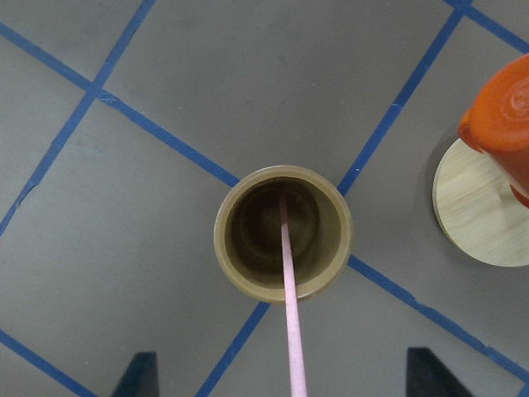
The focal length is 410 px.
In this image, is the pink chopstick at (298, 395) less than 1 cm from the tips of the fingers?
nope
